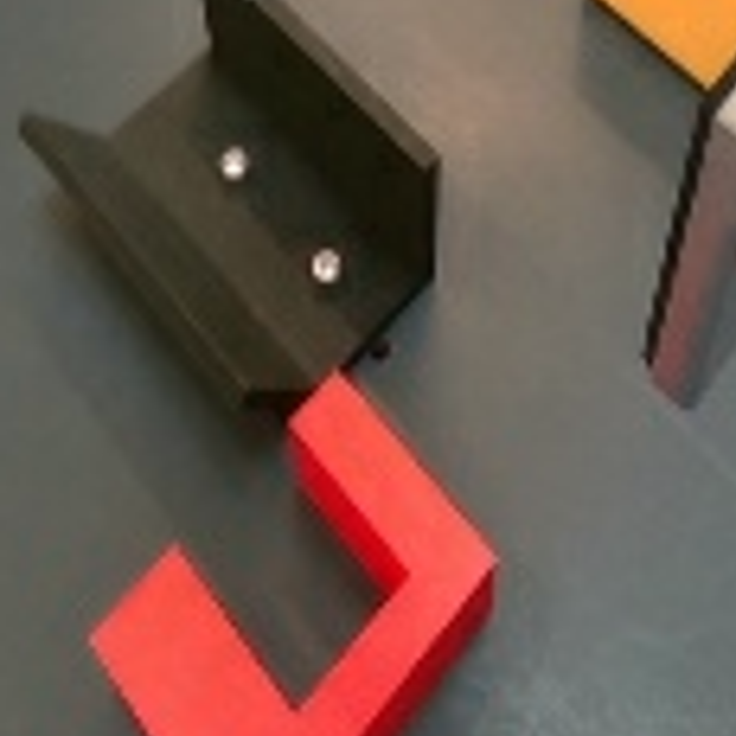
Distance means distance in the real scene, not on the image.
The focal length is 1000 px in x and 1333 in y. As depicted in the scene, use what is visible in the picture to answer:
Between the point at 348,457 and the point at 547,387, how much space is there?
80mm

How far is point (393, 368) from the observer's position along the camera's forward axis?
0.344m

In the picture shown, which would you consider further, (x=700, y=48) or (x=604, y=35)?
(x=604, y=35)

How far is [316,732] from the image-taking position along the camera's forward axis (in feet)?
0.867

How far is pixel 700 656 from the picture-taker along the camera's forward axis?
29.9 centimetres

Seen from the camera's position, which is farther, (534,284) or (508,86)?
(508,86)

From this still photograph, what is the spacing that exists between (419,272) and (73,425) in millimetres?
123

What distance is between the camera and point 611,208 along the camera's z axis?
1.209 ft

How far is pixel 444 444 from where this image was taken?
0.331 meters

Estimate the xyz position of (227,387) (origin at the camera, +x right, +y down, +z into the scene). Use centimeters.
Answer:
(-4.2, 0.4, 30.1)

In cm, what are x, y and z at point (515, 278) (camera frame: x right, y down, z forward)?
(5.3, -2.4, 35.7)

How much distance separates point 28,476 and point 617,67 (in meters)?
0.251

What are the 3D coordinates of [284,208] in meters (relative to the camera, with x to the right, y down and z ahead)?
(-0.030, -0.044, 0.364)

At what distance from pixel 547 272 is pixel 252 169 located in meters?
0.112

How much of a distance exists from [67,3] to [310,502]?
20.8cm

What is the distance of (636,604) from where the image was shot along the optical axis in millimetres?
306

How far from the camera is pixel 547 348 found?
1.132 ft

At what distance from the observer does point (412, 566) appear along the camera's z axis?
28.2 centimetres

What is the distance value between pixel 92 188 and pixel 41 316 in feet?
0.147

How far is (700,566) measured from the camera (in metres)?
0.310
